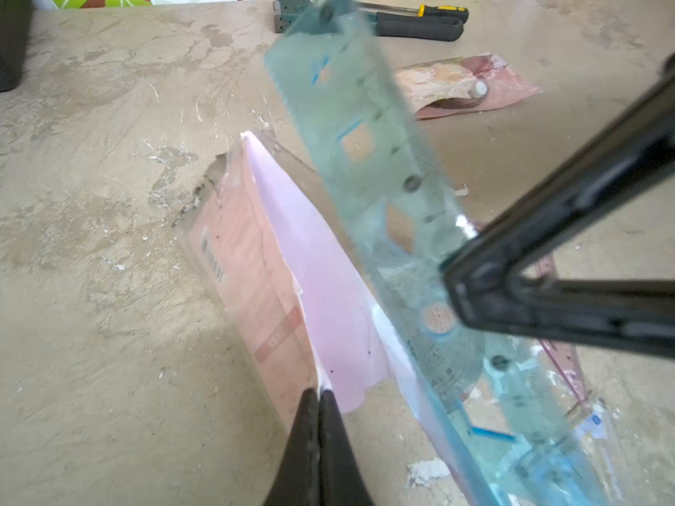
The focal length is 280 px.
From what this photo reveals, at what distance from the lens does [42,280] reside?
16.6 centimetres

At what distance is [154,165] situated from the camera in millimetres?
215

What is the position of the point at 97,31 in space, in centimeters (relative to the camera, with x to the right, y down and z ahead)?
(-26.3, -22.6, 28.9)

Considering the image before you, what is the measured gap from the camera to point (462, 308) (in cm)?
7.2

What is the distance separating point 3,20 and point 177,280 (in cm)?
30.0

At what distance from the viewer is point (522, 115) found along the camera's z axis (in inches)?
11.70

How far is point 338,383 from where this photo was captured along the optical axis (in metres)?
0.123

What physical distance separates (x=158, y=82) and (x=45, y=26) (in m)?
0.164

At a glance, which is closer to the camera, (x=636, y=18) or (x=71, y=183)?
(x=71, y=183)

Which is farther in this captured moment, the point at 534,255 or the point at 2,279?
the point at 2,279

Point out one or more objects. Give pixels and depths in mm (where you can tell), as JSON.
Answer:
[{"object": "torn pink wrapper", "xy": [465, 86], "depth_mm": 277}, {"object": "ruler", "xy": [378, 154]}]

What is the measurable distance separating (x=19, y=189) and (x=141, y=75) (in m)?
0.145

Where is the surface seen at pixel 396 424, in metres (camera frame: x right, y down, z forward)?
(0.031, 0.087, 0.157)

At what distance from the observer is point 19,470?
0.414ft

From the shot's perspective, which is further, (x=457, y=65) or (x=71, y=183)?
(x=457, y=65)

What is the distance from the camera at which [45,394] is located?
0.140 metres

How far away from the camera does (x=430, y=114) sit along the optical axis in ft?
0.921

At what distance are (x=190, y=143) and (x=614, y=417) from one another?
33.5cm
